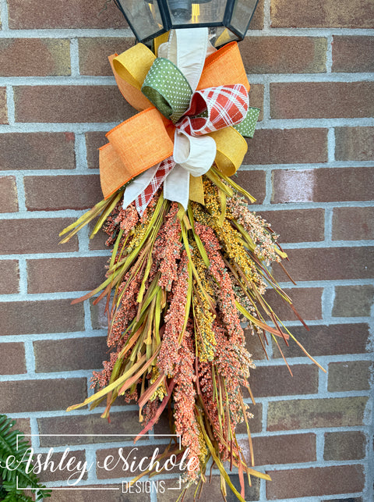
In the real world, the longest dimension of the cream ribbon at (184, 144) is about 0.249 metres.
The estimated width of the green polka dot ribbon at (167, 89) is 0.059 metres.
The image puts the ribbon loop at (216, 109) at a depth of 0.691 metres.
